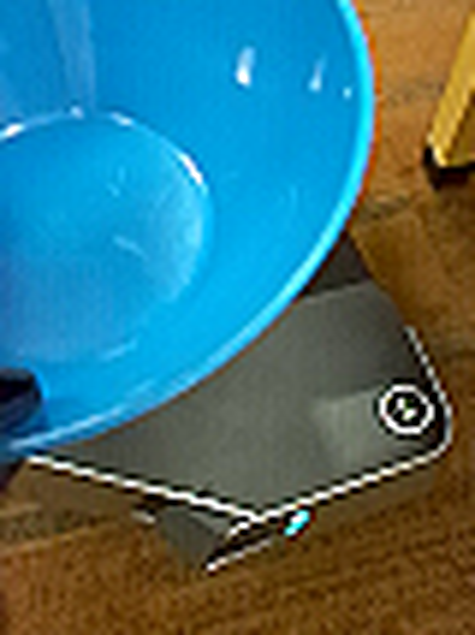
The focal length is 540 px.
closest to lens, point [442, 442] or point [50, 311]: Point [50, 311]
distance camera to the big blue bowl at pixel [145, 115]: 202mm
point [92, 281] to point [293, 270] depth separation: 42mm
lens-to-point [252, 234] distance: 165mm
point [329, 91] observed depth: 152mm
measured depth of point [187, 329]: 153mm
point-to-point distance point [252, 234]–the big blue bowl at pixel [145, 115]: 73mm
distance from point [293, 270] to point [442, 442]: 494mm
